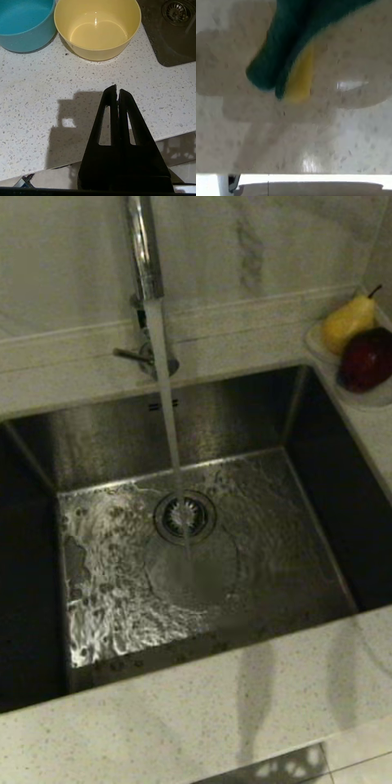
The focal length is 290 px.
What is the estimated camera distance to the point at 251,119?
0.14 m

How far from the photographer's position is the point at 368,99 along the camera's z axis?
140 millimetres

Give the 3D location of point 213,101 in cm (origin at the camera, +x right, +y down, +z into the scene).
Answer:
(-3.7, 0.2, 13.3)

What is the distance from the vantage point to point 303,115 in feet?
0.46

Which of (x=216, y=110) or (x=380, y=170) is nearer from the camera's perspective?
(x=216, y=110)

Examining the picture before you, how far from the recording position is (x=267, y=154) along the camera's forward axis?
0.15 m

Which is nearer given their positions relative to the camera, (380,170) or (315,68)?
(315,68)

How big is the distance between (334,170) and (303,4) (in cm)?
9.4

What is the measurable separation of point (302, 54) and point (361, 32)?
0.096 ft

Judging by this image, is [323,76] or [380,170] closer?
[323,76]

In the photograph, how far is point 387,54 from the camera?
0.426 ft

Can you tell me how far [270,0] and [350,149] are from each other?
0.280 ft

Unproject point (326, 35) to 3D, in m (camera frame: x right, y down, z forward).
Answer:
(0.014, -0.026, 0.123)

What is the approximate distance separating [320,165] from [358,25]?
0.07m

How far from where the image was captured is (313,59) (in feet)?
0.41

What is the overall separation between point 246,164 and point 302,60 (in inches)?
2.62

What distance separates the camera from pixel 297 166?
15.5cm

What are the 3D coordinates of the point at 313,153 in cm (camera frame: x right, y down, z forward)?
(1.0, 2.8, 15.3)

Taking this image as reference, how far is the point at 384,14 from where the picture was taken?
0.399ft

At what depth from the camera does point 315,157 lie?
0.504ft

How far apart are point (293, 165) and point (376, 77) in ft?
0.20
